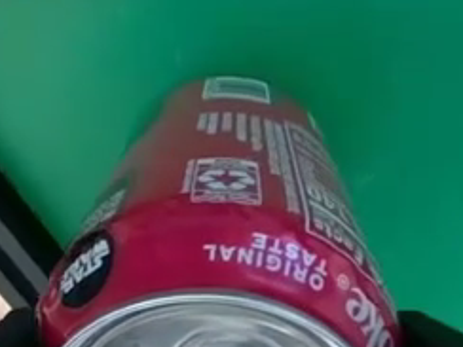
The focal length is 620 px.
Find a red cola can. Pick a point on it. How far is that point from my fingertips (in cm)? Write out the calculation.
Where the fingertips would meet: at (218, 341), depth ≈ 11.0 cm
Red cola can: at (221, 332), depth ≈ 8.6 cm
Forward = object depth - fingertip depth = 8.6 - 11.0 = -2.4 cm
Right of the fingertips ≈ -0.2 cm
Down from the fingertips ≈ -0.5 cm
Distance = √(forward² + right² + down²) = √((-2.4)² + (-0.2)² + (-0.5)²) = 2.5 cm
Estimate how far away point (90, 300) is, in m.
0.088
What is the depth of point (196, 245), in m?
0.086
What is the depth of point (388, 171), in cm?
17.8
